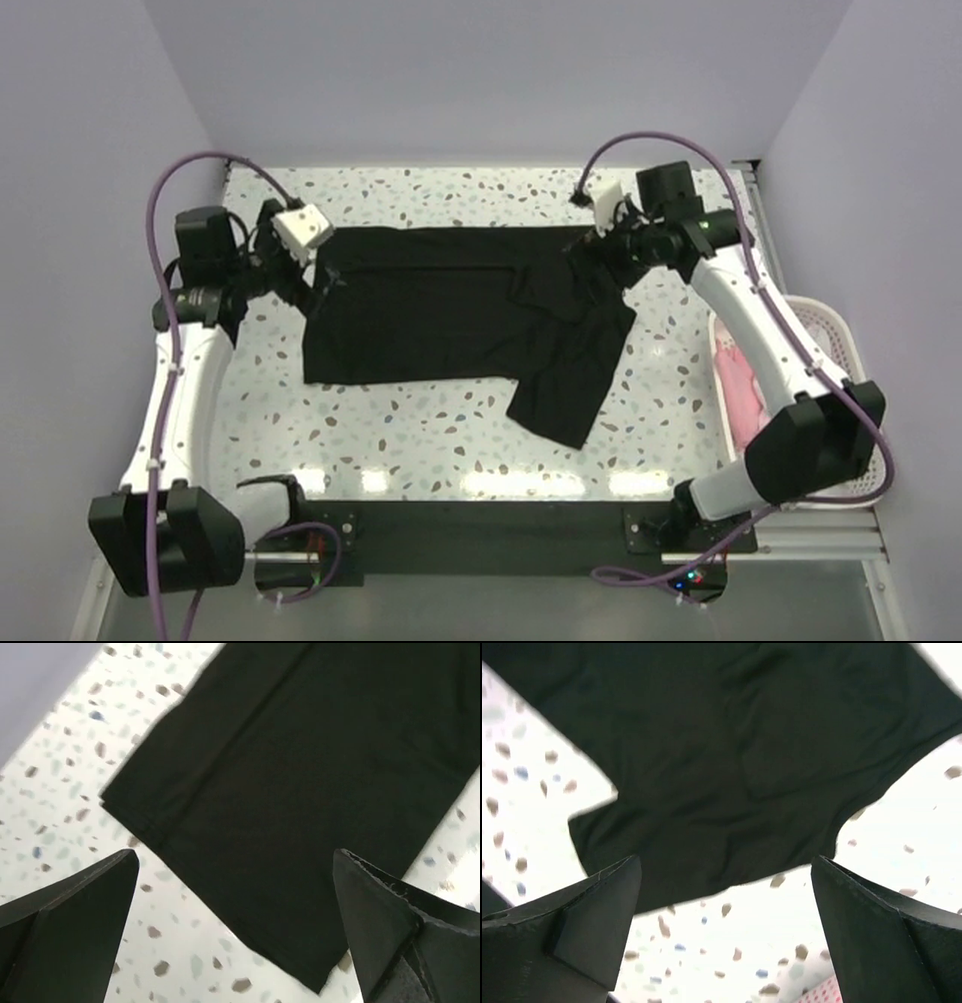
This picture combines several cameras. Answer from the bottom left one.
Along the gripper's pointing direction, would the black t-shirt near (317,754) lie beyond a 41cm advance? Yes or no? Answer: no
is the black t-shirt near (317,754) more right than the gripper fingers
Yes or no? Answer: yes
